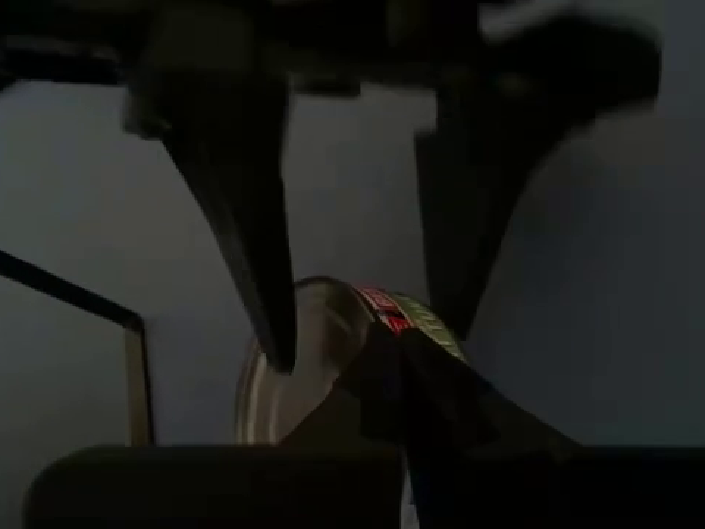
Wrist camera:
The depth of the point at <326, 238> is 22.3 cm.
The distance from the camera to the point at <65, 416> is 23.2 cm.
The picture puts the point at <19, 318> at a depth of 27.7 cm.
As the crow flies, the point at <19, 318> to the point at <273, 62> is 25.4 cm.
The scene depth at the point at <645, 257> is 16.8 cm.
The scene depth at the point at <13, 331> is 27.3 cm.
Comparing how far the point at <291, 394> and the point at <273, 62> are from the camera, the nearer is the point at <273, 62>.
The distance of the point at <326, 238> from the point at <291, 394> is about 9.5 cm.
